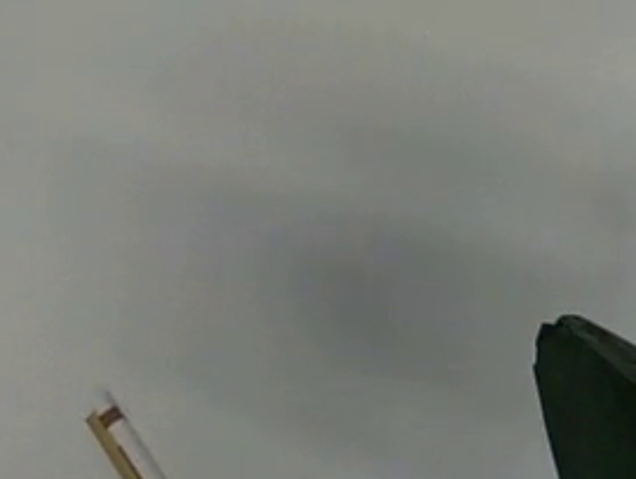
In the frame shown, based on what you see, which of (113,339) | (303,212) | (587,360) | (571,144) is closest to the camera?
(587,360)

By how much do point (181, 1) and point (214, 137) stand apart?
0.189ft

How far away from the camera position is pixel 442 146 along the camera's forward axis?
0.336 meters

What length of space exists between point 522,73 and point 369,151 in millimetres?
61

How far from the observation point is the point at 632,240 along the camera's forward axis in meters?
0.317

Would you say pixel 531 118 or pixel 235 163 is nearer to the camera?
pixel 531 118

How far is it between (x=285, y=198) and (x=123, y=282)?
79mm

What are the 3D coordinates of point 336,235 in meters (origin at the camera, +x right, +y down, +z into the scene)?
(0.007, -0.002, 0.349)

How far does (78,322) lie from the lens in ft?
1.263

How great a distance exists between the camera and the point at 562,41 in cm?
32.2

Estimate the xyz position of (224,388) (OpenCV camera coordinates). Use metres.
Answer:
(-0.037, 0.058, 0.365)

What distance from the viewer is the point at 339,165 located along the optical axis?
34.8 centimetres

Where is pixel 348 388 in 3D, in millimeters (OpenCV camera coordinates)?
(11, 55, 349)

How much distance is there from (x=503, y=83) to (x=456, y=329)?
0.089 meters

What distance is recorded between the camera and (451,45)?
0.334m

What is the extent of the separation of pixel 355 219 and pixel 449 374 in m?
0.066

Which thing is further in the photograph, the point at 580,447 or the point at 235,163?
the point at 235,163

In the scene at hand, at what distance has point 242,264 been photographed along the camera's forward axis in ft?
1.185

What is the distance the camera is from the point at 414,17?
33.8cm

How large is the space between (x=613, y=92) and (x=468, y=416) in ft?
0.407

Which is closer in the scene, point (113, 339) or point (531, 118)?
point (531, 118)

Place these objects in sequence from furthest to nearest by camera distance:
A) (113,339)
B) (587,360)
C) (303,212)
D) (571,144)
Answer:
1. (113,339)
2. (303,212)
3. (571,144)
4. (587,360)

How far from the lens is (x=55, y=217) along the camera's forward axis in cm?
38.8
